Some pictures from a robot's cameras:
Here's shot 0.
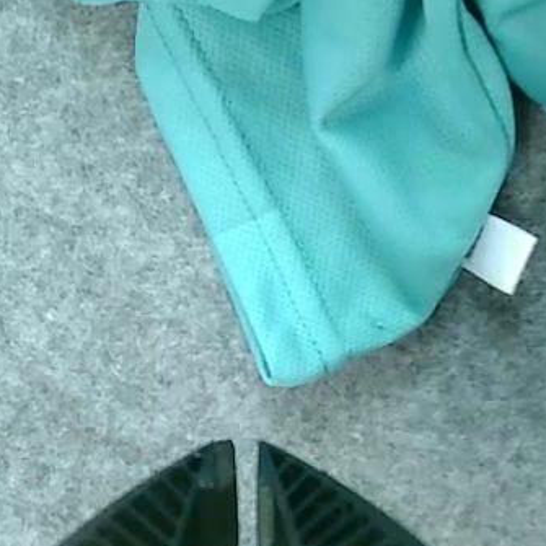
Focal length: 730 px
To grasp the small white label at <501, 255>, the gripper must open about 1.2 cm.
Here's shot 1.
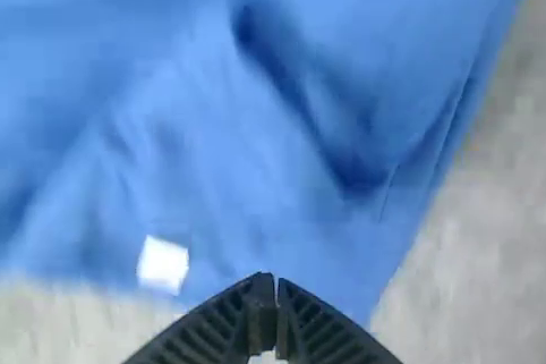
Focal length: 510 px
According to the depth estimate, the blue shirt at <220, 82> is 15.7 cm from the camera.
